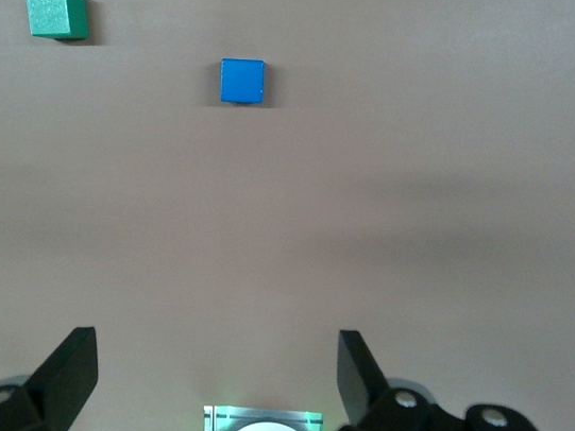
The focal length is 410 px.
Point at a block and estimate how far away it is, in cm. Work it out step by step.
Pixel: (56, 11)
Edge pixels: (28, 14), (86, 14)
Apparent size = 86 - 28 = 58 px
Physical size ≈ 6.5 cm
Distance = focal length * physical size / apparent size = 410 * 6.5 / 58 = 45.9 cm
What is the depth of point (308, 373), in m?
0.64
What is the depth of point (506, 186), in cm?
55.1
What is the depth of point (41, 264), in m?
0.61
